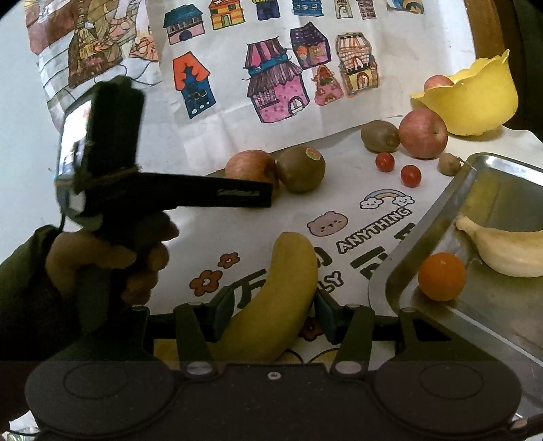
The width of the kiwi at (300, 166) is 2 inches.
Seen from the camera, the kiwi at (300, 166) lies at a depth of 11 inches.
